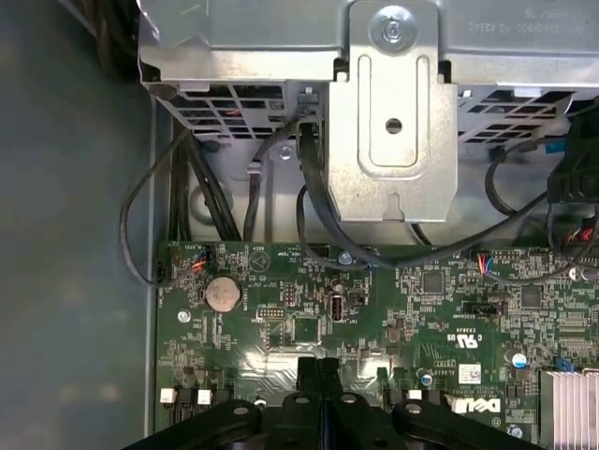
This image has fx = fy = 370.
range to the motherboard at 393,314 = 217mm
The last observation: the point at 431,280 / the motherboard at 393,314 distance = 30mm
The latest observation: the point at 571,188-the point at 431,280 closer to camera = the point at 571,188
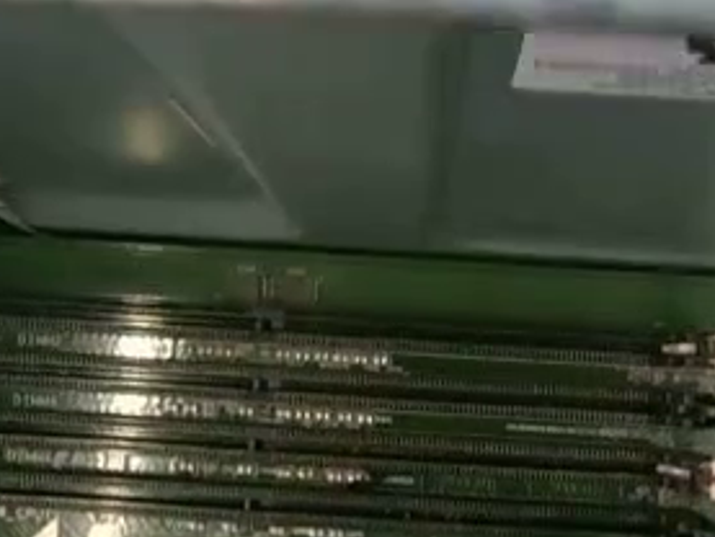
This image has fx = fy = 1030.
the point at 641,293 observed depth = 175mm
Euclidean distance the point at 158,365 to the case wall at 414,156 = 87mm
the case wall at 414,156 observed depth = 107mm
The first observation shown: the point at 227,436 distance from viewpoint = 95mm
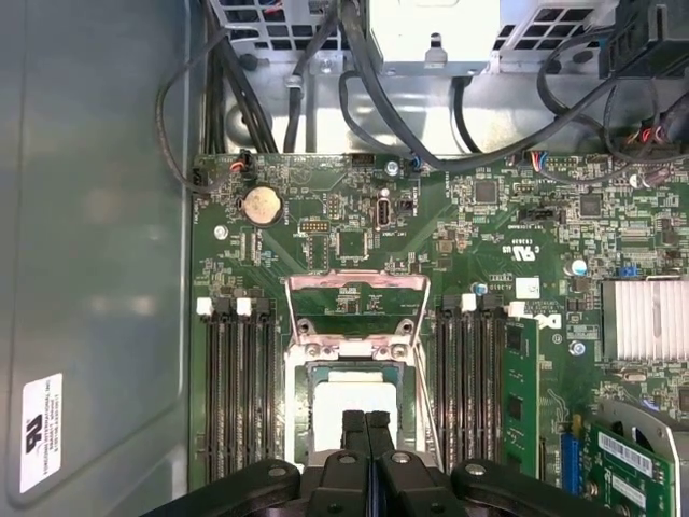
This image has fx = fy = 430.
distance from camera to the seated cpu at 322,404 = 223mm
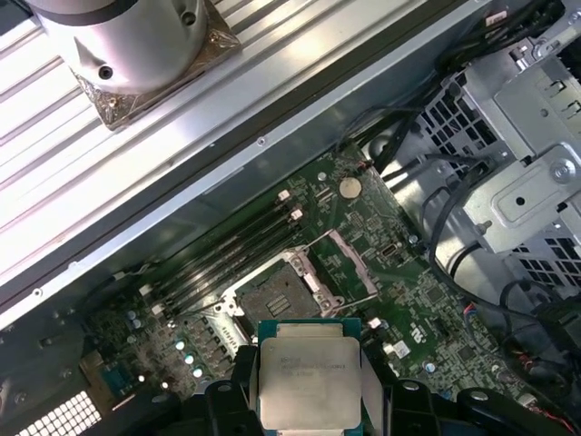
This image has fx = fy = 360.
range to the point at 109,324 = 327mm
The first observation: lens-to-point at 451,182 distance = 137mm
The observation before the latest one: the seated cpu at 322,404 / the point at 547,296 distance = 135mm
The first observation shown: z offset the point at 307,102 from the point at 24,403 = 41mm
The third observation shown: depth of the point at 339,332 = 232mm
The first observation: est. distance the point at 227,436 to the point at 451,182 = 111mm
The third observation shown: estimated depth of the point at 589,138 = 247mm
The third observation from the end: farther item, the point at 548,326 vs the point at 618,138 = the point at 548,326
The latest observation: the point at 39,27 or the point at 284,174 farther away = the point at 39,27
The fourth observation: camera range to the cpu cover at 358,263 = 325mm
